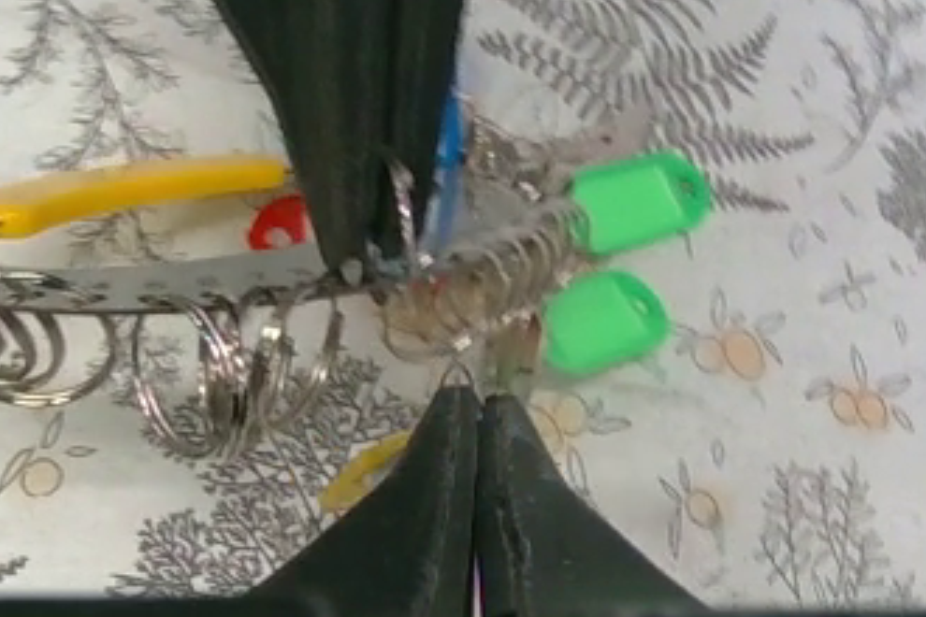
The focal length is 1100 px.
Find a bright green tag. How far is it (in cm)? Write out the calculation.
Location: (646, 200)
Edge pixels: (630, 157), (654, 243)
Size in the image = √((654 − 630)² + (243 − 157)²) = 89 px
True size ≈ 2.2 cm
Distance = focal length × true size ÷ size in the image = 1100 × 2.2 ÷ 89 = 27.2 cm
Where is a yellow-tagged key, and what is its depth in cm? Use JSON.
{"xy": [133, 180], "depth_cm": 21.9}
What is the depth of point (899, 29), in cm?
34.5
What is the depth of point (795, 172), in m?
0.303
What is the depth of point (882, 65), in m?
0.334
